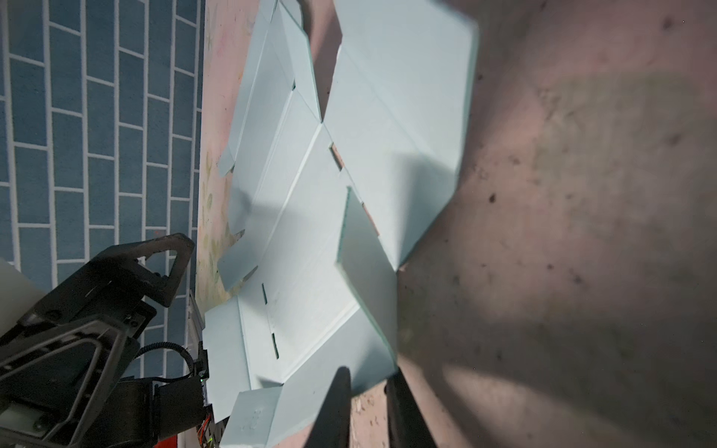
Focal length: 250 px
Range to pixel (260, 96)? [cm] Use a full sentence.
Answer:
The range from the camera to pixel (260, 96) is 23.4cm.
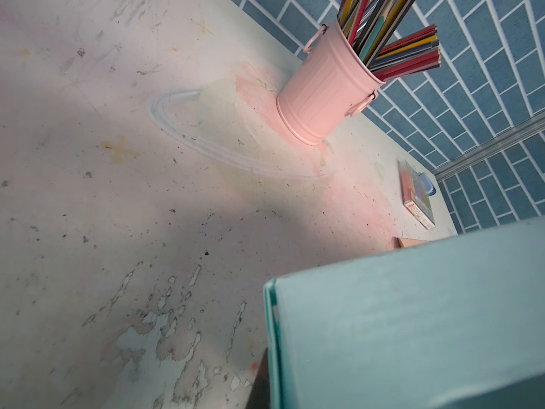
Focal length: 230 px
Range to pixel (205, 15)? [cm] Use a full sentence.
Answer:
The range from the camera to pixel (205, 15) is 33.7cm.
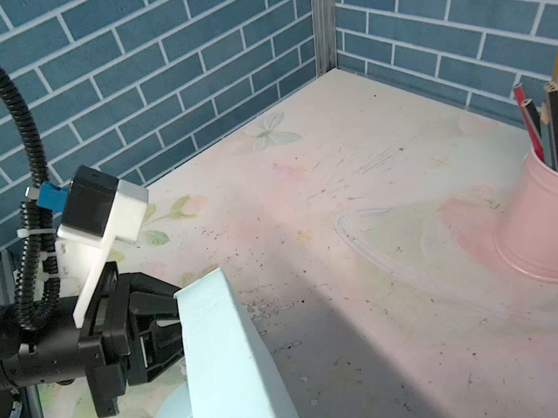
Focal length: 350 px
Range to pixel (205, 265)? [cm] Use a full sentence.
Answer:
The range from the camera to pixel (205, 265) is 46.7cm.
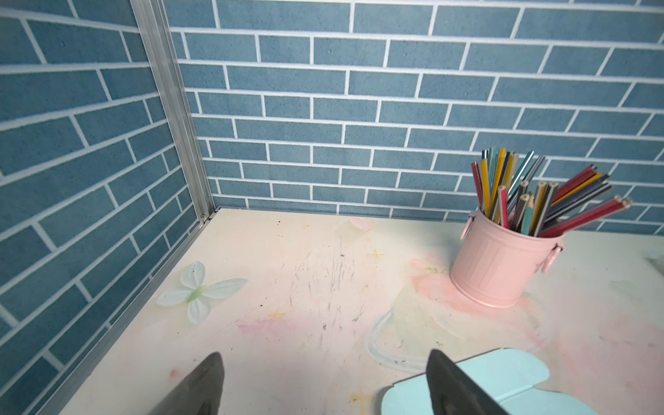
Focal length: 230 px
Range to pixel (512, 307)? [cm] Use a full sentence.
Answer:
The range from the camera to pixel (512, 307) is 33.6cm.
